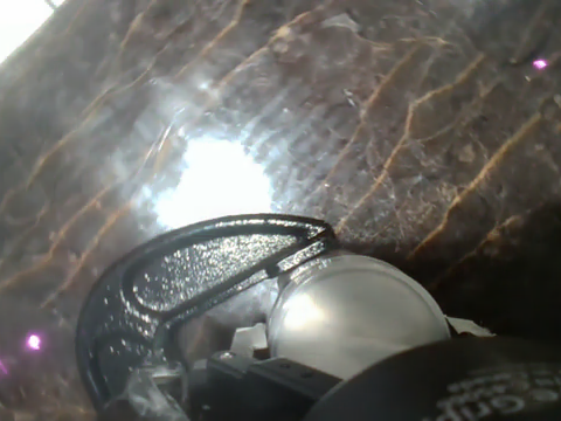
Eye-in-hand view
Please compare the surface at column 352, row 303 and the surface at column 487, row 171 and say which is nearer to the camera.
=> the surface at column 352, row 303
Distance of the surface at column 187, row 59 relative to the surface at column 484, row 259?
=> 18.0cm
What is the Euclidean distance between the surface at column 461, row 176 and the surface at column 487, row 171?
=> 1.3cm
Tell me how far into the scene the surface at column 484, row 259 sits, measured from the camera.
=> 26.9cm
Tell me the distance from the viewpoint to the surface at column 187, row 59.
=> 26.8cm
